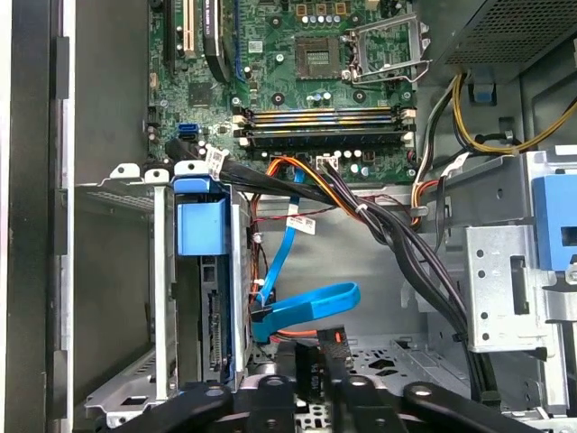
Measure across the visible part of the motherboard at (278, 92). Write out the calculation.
Physical span ≈ 24.3 cm
Edges: (150, 92), (414, 92)
Span in the image = 414 - 150 = 264 px
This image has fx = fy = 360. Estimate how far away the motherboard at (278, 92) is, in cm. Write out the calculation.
Depth = focal length * physical span / span in the image = 360 * 24.3 / 264 = 33.1 cm
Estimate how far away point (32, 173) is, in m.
0.164
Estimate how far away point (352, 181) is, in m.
0.324
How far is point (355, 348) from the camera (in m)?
0.322
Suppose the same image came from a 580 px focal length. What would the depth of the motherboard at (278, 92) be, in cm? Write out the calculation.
Depth = focal length * physical span / span in the image = 580 * 24.3 / 264 = 53.4 cm
